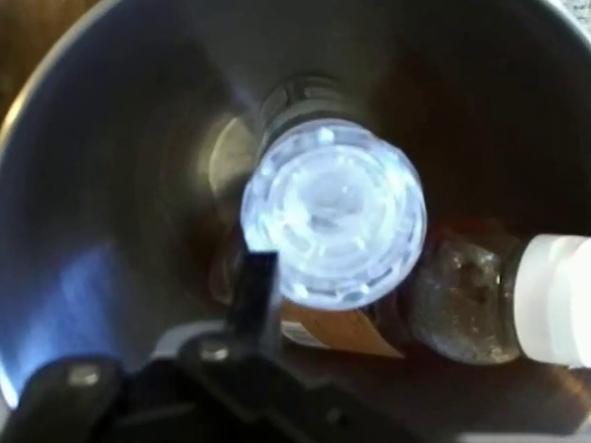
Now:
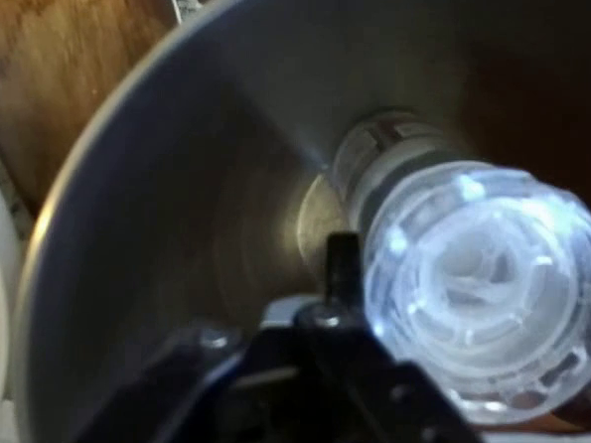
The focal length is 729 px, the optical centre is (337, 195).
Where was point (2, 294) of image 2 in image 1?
out of view
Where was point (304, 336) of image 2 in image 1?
on the gripper
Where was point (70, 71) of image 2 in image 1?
out of view
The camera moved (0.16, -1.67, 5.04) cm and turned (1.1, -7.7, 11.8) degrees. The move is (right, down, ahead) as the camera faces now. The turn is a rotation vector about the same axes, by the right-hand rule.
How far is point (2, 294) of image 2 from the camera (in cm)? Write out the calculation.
Same point in image 1: out of view, so can't triangulate
Depth by eye ≈ 19.8 cm
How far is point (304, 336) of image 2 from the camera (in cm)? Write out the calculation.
Same point in image 1: it moves with the camera, so can't triangulate
Depth by eye ≈ 11.9 cm
